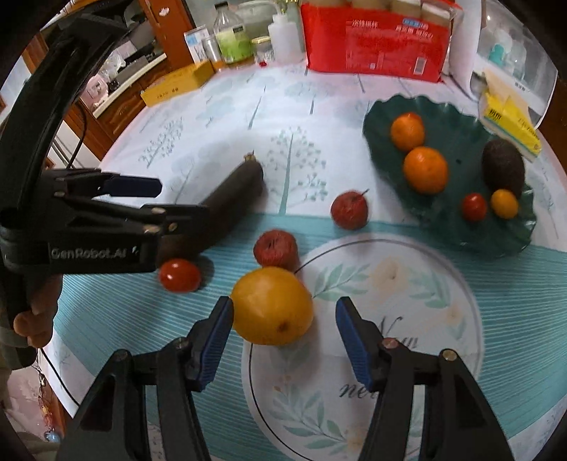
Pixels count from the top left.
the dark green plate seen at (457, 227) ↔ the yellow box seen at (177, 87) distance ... 58 cm
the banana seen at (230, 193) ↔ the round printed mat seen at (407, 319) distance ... 17 cm
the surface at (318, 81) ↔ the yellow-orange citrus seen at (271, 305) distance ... 37 cm
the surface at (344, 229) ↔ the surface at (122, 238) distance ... 15 cm
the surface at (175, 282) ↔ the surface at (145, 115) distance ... 49 cm
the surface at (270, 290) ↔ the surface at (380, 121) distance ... 22 cm
